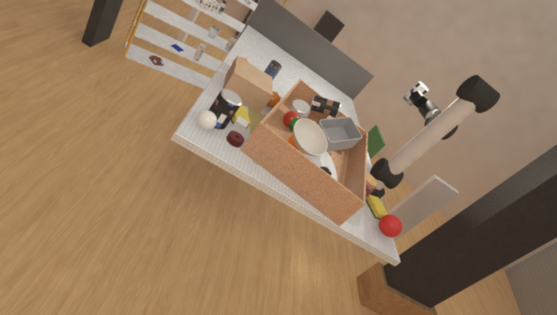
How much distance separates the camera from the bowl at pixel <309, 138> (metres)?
1.15 m
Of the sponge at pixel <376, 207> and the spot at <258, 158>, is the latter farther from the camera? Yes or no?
no
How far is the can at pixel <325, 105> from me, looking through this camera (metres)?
1.36 m
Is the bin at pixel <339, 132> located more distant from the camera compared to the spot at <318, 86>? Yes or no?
no
